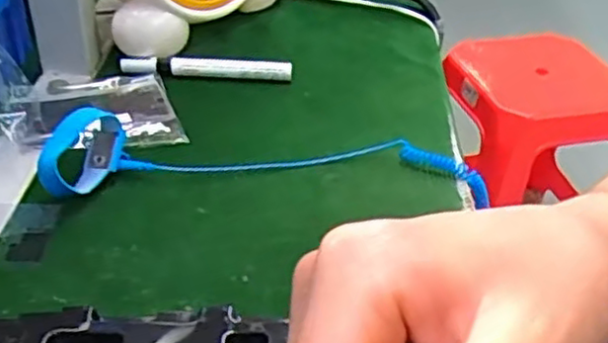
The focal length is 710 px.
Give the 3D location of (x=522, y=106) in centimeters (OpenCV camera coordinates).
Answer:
(37.8, -11.3, 121.3)

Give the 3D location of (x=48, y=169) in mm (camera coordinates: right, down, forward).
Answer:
(-157, -1, 443)

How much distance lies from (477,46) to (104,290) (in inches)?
40.41

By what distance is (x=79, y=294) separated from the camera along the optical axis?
40.4cm

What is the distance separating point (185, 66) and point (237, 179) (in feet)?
0.49

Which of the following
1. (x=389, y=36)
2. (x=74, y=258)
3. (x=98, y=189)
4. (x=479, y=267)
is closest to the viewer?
(x=479, y=267)

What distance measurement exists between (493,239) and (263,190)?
0.32 metres

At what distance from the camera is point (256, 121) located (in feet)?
1.82

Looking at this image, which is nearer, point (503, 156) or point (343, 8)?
point (343, 8)

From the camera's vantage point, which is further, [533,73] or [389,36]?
[533,73]

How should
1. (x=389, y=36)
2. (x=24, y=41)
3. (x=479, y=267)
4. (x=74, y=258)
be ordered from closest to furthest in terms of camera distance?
(x=479, y=267) → (x=74, y=258) → (x=24, y=41) → (x=389, y=36)

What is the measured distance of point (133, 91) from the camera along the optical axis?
0.57m

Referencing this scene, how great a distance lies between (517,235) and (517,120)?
1.05 m

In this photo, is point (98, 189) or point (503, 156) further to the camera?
point (503, 156)

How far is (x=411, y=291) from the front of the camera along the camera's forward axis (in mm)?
157

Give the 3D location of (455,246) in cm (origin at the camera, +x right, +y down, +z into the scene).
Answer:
(3.6, 1.8, 16.6)

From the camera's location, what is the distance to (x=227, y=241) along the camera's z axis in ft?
1.46

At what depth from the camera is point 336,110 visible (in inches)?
22.93

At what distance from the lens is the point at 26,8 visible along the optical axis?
608mm

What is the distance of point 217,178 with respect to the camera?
0.49 meters

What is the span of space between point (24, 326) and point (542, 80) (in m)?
1.11

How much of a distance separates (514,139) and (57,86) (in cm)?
81.4

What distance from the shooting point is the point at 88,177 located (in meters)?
0.48
